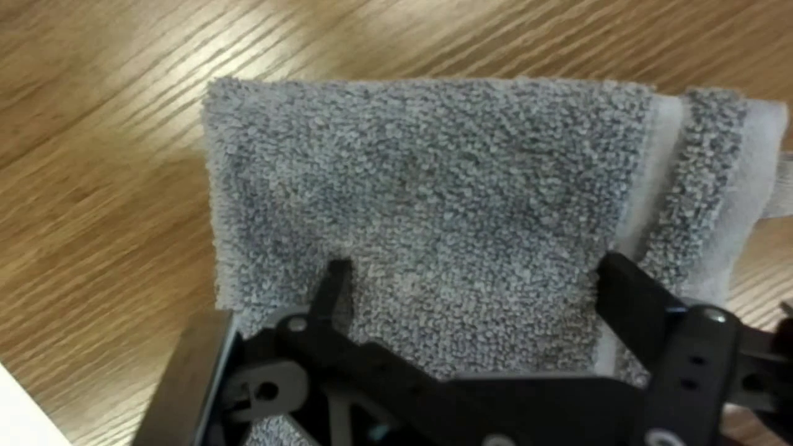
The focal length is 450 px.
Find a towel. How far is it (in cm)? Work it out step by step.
Location: (433, 154)
Opposite edges: (211, 217), (747, 237)
Size in the image = sqrt((747 - 211)^2 + (237 - 217)^2) = 536 px
Real size: about 18.5 cm
Distance = focal length * real size / size in the image = 450 * 18.5 / 536 = 15.5 cm
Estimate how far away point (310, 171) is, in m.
0.15
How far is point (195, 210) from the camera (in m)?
0.17
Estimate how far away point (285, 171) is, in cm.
15.6
